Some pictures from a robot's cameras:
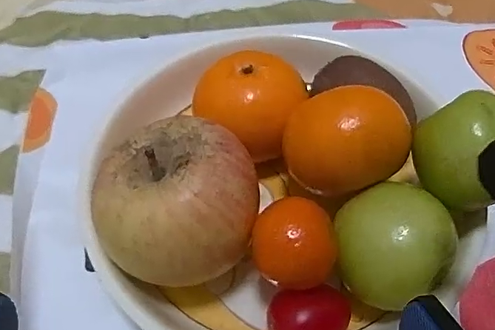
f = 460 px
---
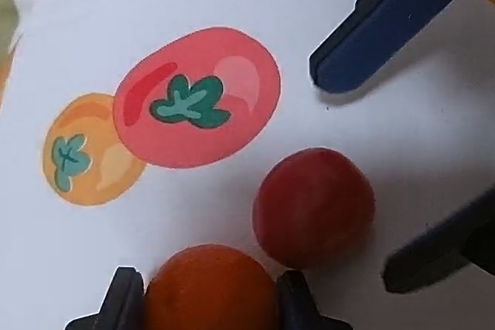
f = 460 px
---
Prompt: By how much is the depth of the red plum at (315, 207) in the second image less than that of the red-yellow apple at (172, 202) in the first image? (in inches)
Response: 2.1 in

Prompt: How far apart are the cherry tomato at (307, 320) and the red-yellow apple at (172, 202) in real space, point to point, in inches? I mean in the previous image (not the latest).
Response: About 2.8 in

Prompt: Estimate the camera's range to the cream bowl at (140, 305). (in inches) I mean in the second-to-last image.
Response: About 6.9 in

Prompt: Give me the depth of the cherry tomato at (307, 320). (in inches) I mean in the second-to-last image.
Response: About 6.7 in

